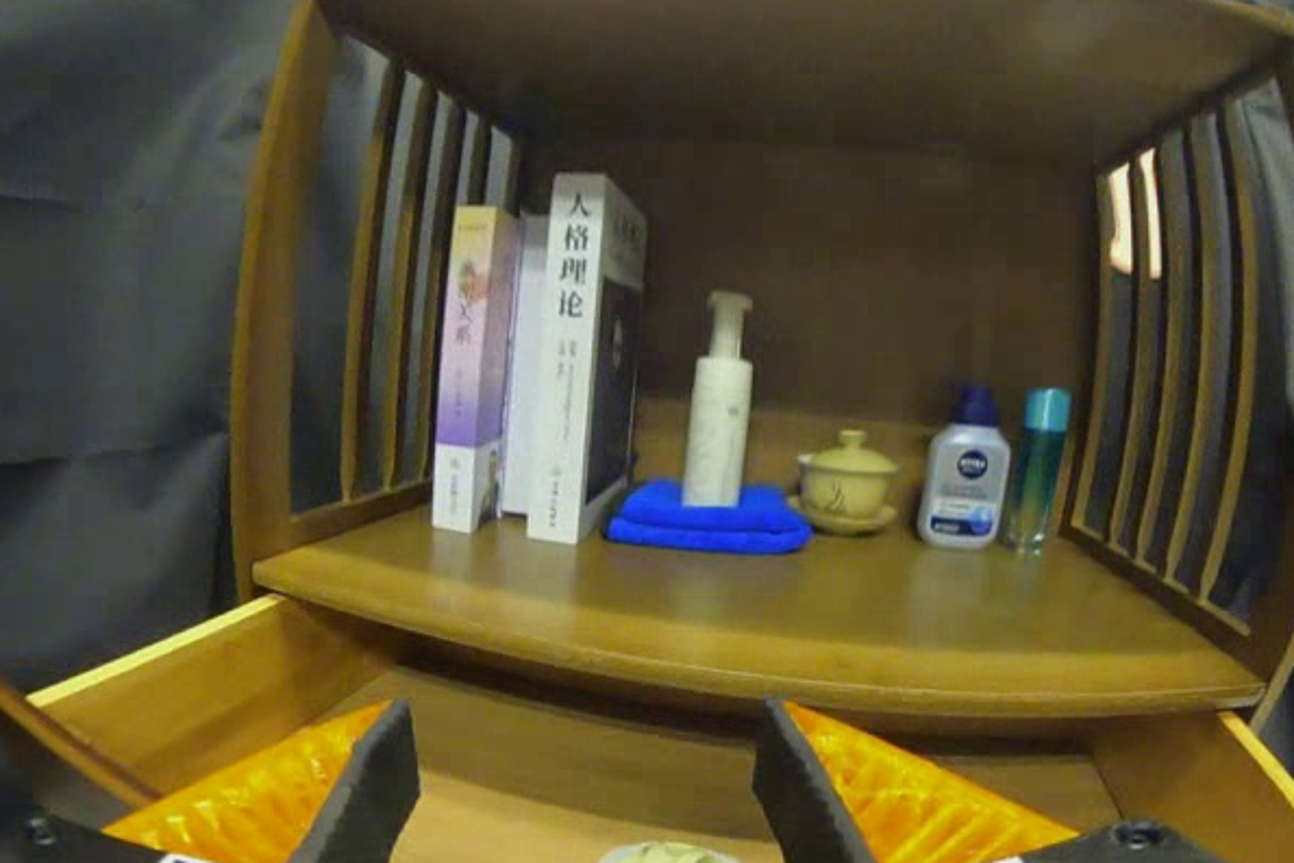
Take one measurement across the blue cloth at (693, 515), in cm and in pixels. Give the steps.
True size ≈ 12.5 cm
Opposite edges: (619, 510), (808, 523)
Apparent size = √((808 − 619)² + (523 − 510)²) = 189 px
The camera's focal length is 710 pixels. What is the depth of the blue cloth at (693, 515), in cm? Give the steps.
Distance = focal length × true size ÷ apparent size = 710 × 12.5 ÷ 189 = 47.0 cm
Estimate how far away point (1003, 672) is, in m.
0.267
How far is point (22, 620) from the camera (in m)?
0.596
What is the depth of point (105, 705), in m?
0.222
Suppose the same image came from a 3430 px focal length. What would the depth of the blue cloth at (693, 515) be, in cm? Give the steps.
Distance = focal length × true size ÷ apparent size = 3430 × 12.5 ÷ 189 = 226.9 cm
